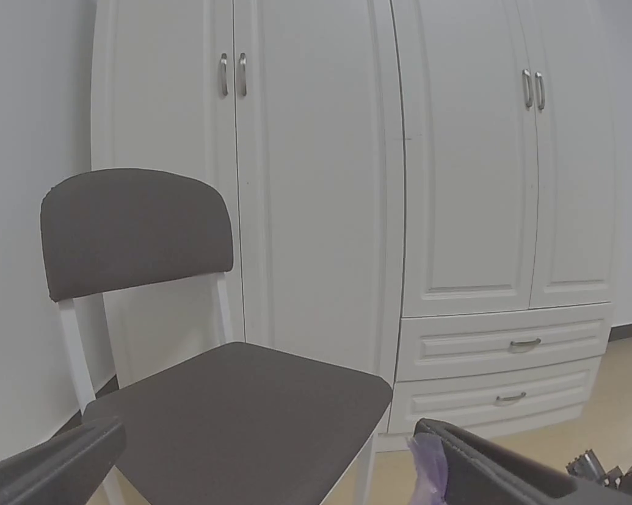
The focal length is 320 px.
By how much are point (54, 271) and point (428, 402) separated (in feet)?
3.11

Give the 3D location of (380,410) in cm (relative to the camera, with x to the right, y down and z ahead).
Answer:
(10.1, 23.1, 44.0)

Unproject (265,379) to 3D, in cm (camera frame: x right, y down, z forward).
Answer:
(-8.1, 21.3, 50.1)

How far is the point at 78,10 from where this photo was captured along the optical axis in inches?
31.02

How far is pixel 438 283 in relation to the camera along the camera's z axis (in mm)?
801

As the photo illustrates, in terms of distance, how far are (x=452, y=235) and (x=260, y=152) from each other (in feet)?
1.69

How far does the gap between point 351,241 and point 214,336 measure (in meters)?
0.42

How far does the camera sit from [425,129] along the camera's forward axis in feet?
2.45

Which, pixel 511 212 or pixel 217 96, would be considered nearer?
pixel 217 96

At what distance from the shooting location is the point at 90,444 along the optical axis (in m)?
0.06

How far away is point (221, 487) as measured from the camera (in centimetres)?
26.6

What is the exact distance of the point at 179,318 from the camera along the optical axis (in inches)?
29.78

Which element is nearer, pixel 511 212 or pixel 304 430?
pixel 304 430

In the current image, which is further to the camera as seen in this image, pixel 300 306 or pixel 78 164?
pixel 78 164

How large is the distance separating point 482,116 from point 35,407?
1.45 metres

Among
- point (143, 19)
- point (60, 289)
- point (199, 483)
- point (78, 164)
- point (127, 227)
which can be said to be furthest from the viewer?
point (78, 164)

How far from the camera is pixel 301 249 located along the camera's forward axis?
76.2cm

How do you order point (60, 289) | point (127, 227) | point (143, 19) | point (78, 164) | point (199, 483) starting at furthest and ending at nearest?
point (78, 164), point (143, 19), point (127, 227), point (60, 289), point (199, 483)

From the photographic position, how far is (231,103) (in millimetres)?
701

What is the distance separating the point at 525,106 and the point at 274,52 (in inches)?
26.59

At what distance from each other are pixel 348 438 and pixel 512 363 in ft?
2.41

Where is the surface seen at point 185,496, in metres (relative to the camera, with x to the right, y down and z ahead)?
(-0.124, 0.247, 0.247)

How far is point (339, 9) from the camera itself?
0.69 metres
